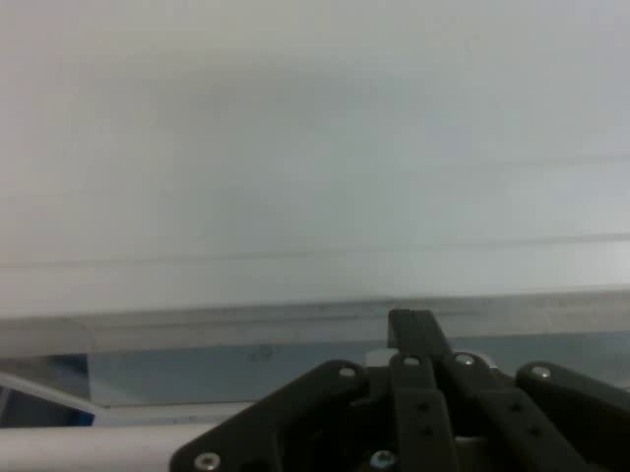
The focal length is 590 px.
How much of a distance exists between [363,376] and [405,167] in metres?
0.118

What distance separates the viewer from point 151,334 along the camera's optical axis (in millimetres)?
229

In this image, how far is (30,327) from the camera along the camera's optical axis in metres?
0.225

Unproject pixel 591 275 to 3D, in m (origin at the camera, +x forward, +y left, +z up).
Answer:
(0.209, -0.096, -0.014)

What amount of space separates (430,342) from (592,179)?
0.382ft

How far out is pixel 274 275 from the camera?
219 millimetres

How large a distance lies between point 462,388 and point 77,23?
227mm

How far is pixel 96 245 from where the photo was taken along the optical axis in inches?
8.98

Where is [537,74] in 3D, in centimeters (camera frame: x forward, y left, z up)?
(23.8, -8.8, 6.4)

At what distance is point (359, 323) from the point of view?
0.226 m

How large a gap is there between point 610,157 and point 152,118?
18.0cm

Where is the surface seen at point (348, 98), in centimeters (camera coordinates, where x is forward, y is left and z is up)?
(24.1, -1.3, 5.5)

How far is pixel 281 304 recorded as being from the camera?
0.215m

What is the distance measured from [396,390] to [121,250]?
0.144 meters

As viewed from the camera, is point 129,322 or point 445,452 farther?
point 129,322

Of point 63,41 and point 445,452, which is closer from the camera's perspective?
point 445,452

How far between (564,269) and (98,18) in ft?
0.707

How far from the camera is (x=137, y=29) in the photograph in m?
0.256

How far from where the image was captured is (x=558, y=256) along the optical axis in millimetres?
214

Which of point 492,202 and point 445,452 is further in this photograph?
point 492,202

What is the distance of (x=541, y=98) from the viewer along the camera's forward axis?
0.235 metres
